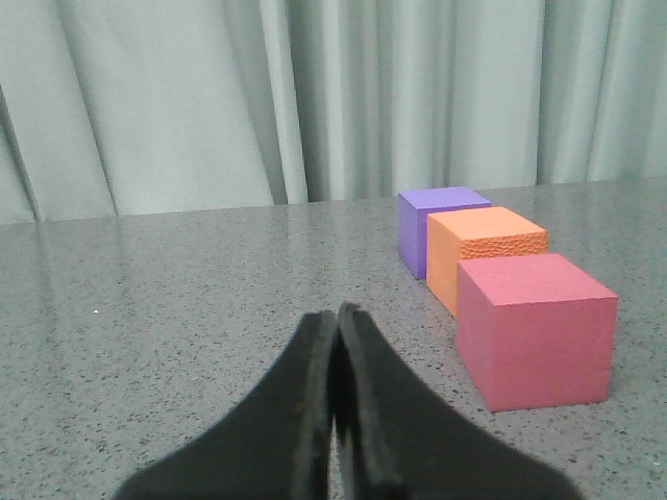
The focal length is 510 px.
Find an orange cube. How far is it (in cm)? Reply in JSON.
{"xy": [494, 231], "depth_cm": 33.5}
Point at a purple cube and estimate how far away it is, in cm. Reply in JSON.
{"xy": [418, 203], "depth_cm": 41.3}
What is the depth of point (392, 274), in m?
0.428
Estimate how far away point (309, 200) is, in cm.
69.6
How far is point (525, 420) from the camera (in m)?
0.249
